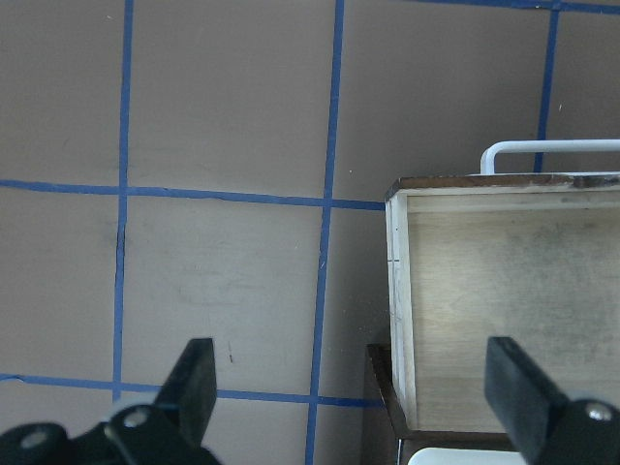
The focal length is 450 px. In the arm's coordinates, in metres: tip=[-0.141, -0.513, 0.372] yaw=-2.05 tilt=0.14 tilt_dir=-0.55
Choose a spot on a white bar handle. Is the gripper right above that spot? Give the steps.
White bar handle: at (595, 144)
Going straight down, the gripper lands at: (332, 242)
Offset right in the picture ≈ 0.228 m
Offset up in the picture ≈ 0.095 m
Picture right, in the arm's axes = (cos(yaw), sin(yaw)) = (cos(-2.05), sin(-2.05)) = (-0.461, -0.887)
Picture up, in the arm's axes = (-sin(yaw), cos(yaw)) = (0.887, -0.461)
Move = offset right × picture right + offset up × picture up = 0.228 × (-0.461, -0.887) + 0.095 × (0.887, -0.461) = (-0.021, -0.246) m
New position = tip + move = (-0.141, -0.513) + (-0.021, -0.246) = (-0.162, -0.759) m
Length of the move = √((-0.021)² + (-0.246)²) = 0.247 m
Lined up (within 0.02 m)? 0.247 ≥ 0.02, so no
